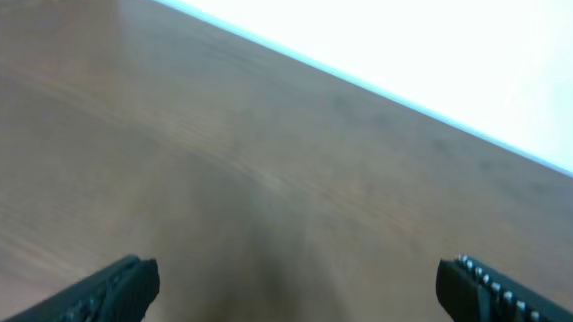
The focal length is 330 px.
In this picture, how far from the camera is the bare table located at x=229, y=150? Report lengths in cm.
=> It's about 42.4 centimeters away.
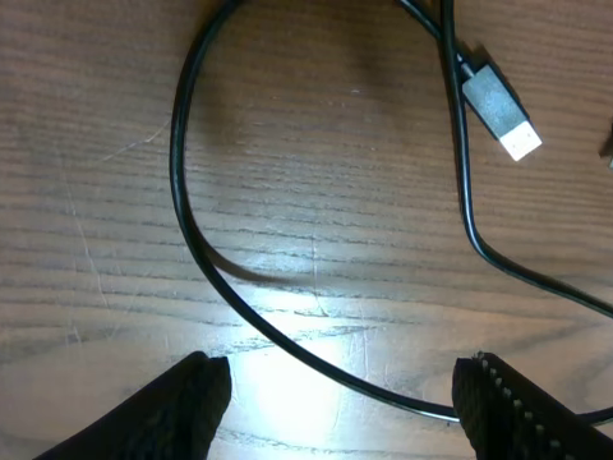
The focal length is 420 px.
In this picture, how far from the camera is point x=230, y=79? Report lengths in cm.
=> It's about 14.3 centimeters away.
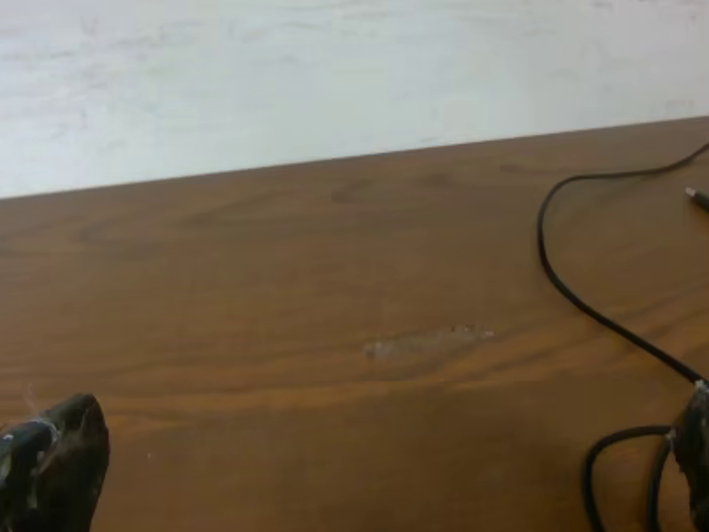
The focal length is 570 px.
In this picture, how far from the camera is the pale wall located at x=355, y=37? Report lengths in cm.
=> It's about 54.4 centimeters away.
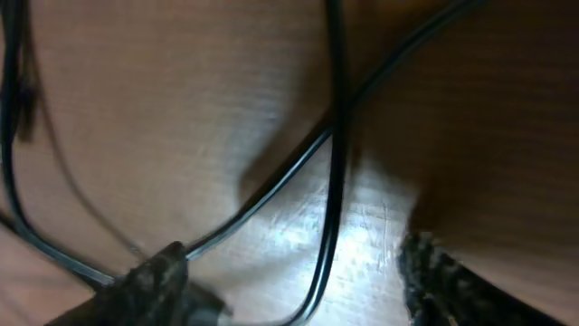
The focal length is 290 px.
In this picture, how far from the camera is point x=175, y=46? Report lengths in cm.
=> It's about 10.5 centimeters away.
